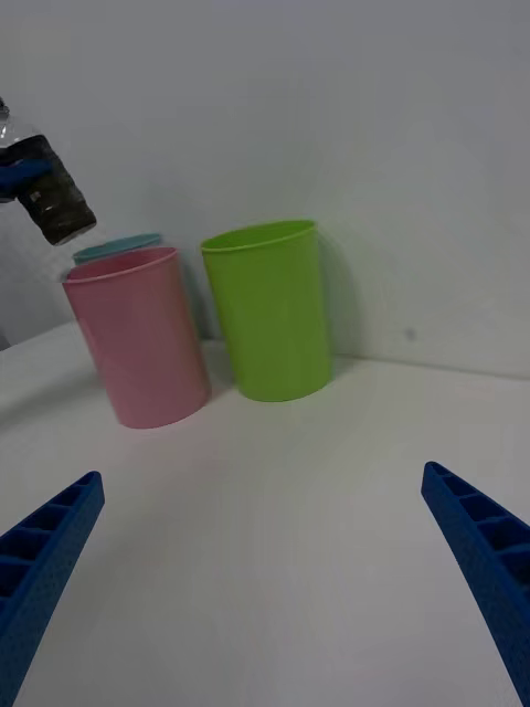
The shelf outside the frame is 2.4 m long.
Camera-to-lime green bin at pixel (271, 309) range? 52.9 centimeters
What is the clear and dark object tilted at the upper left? It looks like a bottle, clear near the top with a dark section below.
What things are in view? Three bins, a bottle, blue gripper fingers, a white surface and a wall
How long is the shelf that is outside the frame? The shelf is 2.4 m long.
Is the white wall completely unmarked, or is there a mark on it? There is a small grey smudge low on the wall, on the right side.
